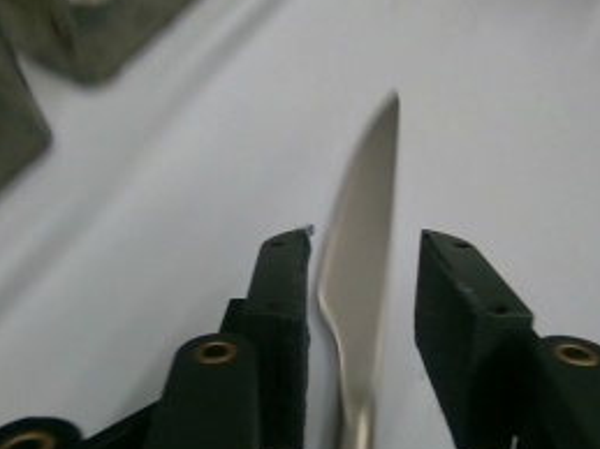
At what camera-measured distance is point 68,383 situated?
0.14m

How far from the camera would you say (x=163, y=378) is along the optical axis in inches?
5.61

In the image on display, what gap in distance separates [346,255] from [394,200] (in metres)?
0.03

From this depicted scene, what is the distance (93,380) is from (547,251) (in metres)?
0.15

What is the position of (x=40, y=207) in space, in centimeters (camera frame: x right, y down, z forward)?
(-8.6, -0.6, 16.9)

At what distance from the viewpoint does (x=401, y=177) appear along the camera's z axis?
0.606 feet

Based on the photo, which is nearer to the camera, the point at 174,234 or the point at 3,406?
the point at 3,406

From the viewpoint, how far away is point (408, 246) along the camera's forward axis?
170mm

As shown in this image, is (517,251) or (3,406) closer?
(3,406)

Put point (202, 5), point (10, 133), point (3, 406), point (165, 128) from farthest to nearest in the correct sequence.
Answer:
point (202, 5) > point (165, 128) > point (10, 133) > point (3, 406)

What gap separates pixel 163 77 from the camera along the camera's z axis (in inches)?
8.00

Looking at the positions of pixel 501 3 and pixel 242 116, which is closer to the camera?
pixel 242 116

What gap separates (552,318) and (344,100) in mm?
112

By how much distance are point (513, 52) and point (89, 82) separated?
0.18m

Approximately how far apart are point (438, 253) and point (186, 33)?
0.554 ft

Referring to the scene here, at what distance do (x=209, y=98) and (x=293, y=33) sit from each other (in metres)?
0.05

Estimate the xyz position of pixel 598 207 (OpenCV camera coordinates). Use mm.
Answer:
(112, -6, 183)

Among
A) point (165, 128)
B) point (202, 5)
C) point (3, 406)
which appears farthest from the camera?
point (202, 5)

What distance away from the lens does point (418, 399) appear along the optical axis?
143mm

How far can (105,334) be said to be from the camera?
148mm

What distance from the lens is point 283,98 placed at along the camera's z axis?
20.2 centimetres

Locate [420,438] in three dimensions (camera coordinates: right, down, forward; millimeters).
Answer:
(34, 60, 138)

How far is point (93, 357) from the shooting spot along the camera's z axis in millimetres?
145
